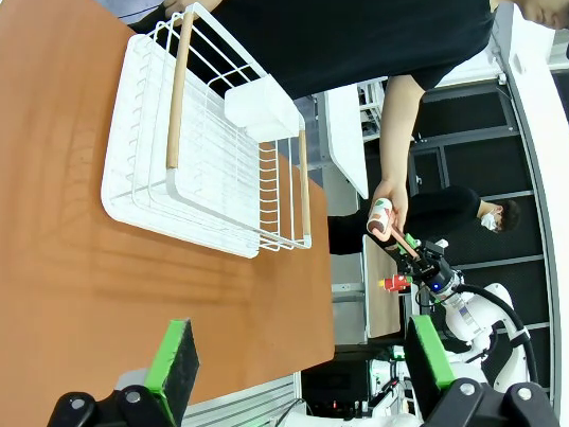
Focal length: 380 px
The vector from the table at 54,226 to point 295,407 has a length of 0.9 metres.
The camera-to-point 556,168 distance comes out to 2.7 metres.
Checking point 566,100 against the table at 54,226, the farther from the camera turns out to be point 566,100.
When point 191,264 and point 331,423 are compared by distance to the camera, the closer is point 191,264.
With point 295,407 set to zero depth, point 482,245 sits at 1.9 metres.
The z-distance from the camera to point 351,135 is 1.7 metres.
